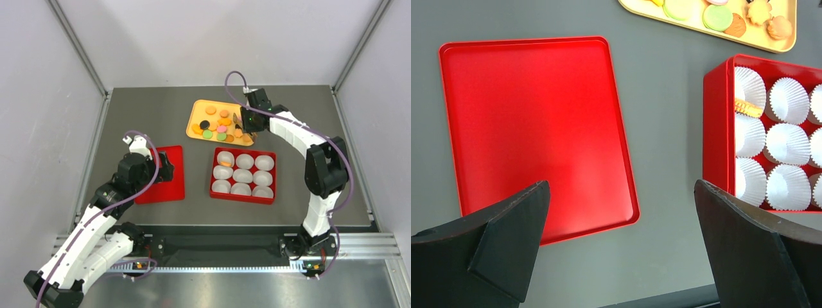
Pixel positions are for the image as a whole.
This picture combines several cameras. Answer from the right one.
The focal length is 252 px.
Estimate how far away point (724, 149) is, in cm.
31.5
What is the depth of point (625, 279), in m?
0.315
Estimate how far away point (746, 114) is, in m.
0.340
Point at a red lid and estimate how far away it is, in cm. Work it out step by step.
Location: (534, 128)
Edges: (525, 39), (554, 243)
Span in the image = √((554 - 525)² + (243 - 39)²) = 206 px
True span ≈ 25.0 cm
Distance = focal length · true span / span in the image = 252 · 25.0 / 206 = 30.6 cm
